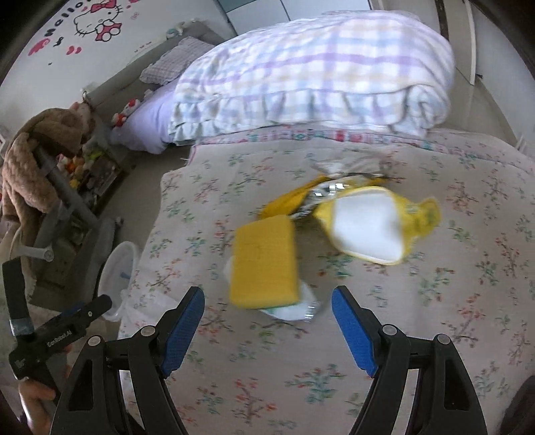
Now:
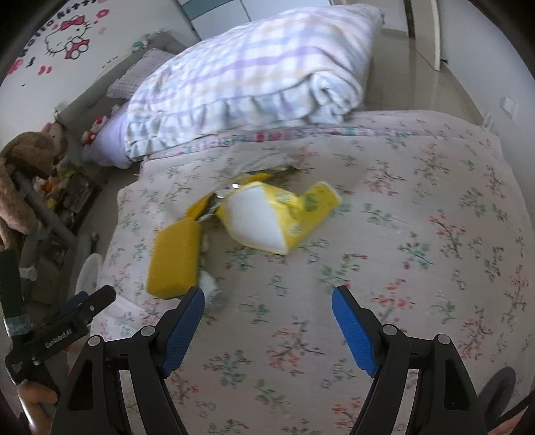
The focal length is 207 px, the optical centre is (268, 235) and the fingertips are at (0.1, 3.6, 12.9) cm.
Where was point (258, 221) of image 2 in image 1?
[371, 228]
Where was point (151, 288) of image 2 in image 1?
[233, 293]
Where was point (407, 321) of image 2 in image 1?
[479, 331]
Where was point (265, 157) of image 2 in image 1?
[361, 159]
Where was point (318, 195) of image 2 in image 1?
[435, 210]
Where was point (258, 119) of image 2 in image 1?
[347, 118]
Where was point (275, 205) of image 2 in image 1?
[402, 215]
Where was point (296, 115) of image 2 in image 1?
[384, 121]
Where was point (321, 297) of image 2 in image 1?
[419, 310]
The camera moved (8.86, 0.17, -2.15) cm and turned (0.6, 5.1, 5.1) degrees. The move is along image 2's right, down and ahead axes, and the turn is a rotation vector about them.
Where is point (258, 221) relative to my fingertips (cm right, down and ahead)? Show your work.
Match in image 1: (371, 228)
Lens distortion: too large to triangulate
Depth by eye ~ 18.4 cm
Right of the camera = (x - centre x) * depth / focal length = (258 - 268) * 18.4 / 207 = -0.9 cm
Down from the camera = (y - centre y) * depth / focal length = (221 - 235) * 18.4 / 207 = -1.2 cm
From the fingertips = (right, down, depth) - fingertips = (-0.9, -1.2, 18.4) - (0.1, 3.6, 12.9) = (-1.0, -4.8, 5.5) cm
Between the fingers? no
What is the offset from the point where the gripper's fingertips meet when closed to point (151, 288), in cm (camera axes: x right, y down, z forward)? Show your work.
Match in image 1: (233, 293)
Lens distortion: too large to triangulate
Depth by eye ~ 19.9 cm
Right of the camera ~ -13.1 cm
Down from the camera ~ 5.9 cm
From the fingertips = (right, down, depth) - fingertips = (-13.1, 5.9, 19.9) - (0.1, 3.6, 12.9) = (-13.2, 2.3, 7.0) cm
Between the fingers? no
